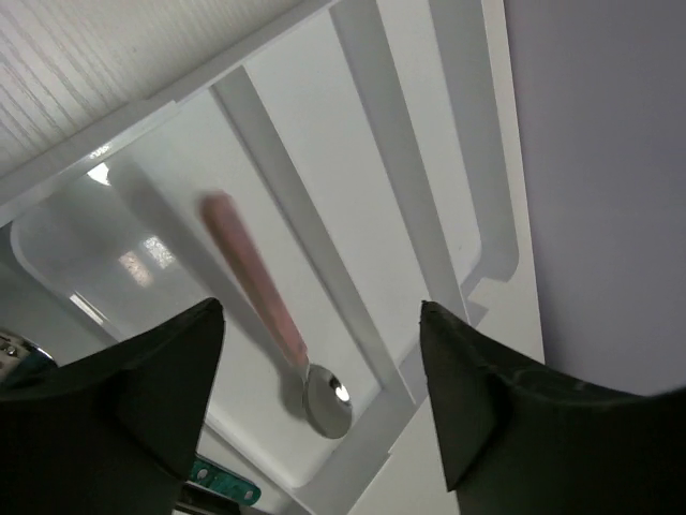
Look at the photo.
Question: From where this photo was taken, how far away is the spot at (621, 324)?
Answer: approximately 48.4 cm

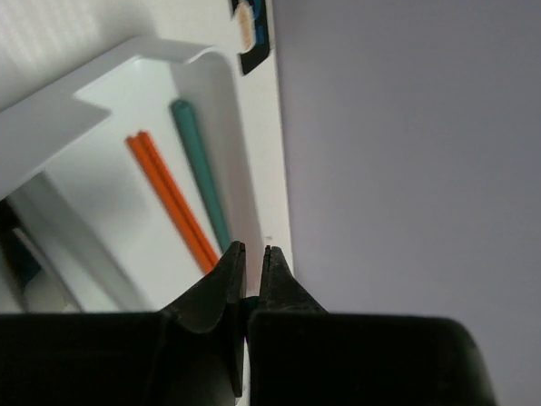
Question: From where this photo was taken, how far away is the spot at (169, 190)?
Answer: approximately 18.2 cm

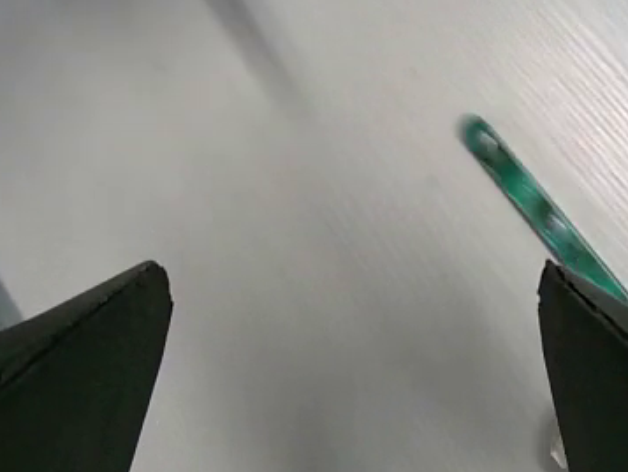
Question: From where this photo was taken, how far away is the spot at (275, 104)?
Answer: approximately 32.0 cm

